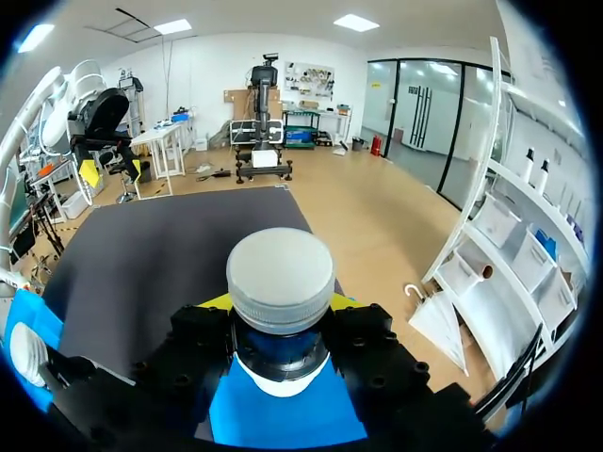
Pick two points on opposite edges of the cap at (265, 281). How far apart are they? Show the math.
True span ≈ 3.9 cm
Edges: (228, 281), (334, 281)
Span in the image = 334 − 228 = 106 px
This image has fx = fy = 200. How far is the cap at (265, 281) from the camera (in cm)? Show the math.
Depth = focal length × true span / span in the image = 200 × 3.9 / 106 = 7.4 cm
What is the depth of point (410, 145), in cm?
304.6
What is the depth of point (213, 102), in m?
3.203
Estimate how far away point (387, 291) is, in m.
1.190
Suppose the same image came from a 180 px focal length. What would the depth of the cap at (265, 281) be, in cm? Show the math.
Depth = focal length × true span / span in the image = 180 × 3.9 / 106 = 6.6 cm
